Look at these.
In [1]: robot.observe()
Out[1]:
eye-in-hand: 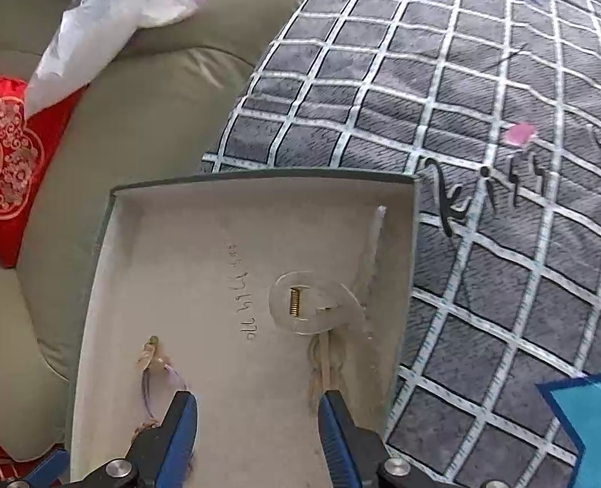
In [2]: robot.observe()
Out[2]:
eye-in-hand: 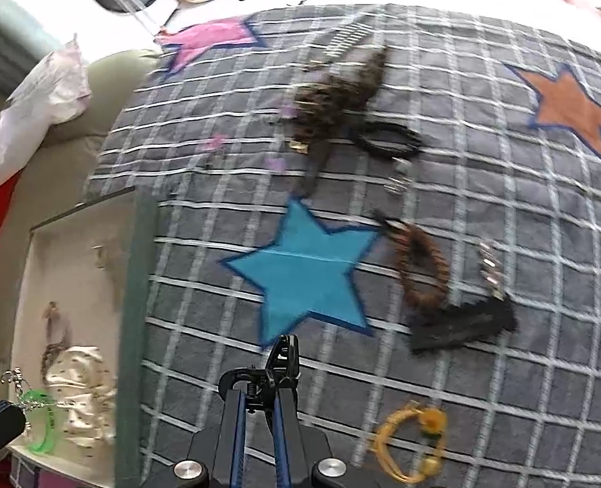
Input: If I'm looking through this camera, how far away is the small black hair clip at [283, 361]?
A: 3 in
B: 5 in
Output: B
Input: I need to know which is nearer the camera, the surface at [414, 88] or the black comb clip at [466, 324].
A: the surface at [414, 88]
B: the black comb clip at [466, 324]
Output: B
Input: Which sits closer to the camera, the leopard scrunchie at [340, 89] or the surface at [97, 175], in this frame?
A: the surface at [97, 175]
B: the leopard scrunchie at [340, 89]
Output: B
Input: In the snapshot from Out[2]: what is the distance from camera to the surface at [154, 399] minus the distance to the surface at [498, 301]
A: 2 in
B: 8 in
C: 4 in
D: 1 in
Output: A
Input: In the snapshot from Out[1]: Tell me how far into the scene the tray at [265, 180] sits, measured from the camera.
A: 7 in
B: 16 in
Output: A
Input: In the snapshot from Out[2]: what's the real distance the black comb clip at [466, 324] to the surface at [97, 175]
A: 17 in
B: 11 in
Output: A
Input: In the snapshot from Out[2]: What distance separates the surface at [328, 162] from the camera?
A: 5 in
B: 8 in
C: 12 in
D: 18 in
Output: C
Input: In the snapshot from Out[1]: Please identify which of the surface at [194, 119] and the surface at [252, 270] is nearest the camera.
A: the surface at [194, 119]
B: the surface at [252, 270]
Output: B
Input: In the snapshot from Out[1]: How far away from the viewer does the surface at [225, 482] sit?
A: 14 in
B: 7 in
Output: B
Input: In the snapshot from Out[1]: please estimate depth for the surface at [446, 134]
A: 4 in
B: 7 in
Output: B
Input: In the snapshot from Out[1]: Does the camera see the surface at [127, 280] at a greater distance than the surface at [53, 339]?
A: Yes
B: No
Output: B
